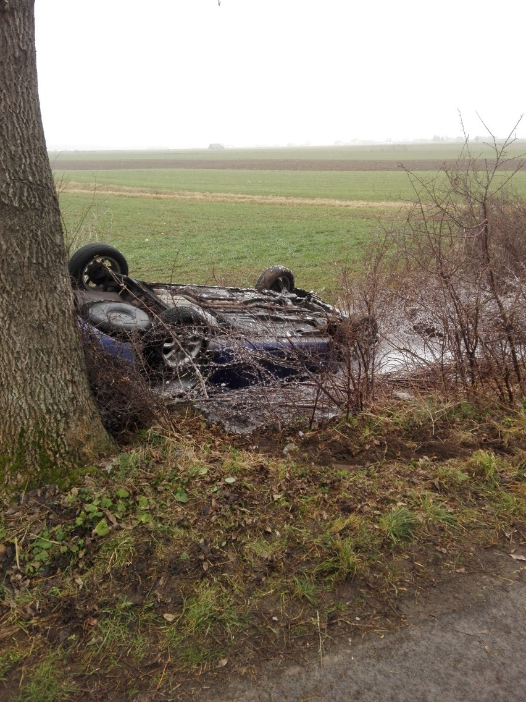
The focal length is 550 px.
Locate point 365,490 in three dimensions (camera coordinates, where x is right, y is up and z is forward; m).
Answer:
(0.73, -1.00, 3.93)

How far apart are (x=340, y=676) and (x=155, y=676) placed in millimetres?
854

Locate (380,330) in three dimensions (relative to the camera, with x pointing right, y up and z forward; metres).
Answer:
(1.35, 0.23, 6.32)

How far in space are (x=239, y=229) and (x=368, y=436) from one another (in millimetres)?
20940

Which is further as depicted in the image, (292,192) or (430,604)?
(292,192)

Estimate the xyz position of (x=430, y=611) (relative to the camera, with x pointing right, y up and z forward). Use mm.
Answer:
(899, -1396, 2951)

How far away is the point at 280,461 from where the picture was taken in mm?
4293

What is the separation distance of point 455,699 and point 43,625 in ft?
6.55

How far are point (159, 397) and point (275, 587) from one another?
2070 mm

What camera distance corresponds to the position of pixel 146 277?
1461cm

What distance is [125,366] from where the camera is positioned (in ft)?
15.2

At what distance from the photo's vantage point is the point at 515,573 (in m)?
3.28

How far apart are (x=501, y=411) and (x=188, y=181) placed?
190 feet

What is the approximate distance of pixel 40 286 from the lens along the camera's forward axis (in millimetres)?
3445

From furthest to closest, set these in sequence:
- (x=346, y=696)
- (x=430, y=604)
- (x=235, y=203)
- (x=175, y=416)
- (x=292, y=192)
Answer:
(x=292, y=192), (x=235, y=203), (x=175, y=416), (x=430, y=604), (x=346, y=696)

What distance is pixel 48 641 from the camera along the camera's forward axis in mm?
2703

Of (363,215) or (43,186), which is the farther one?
(363,215)

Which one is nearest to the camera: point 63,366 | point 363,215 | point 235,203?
point 63,366

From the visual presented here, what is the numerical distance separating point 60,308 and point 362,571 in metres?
2.48

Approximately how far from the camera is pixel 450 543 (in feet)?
11.5

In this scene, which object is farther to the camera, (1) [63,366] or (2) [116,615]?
(1) [63,366]

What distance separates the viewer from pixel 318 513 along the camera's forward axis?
3.66 m

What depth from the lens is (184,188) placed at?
50.2 m
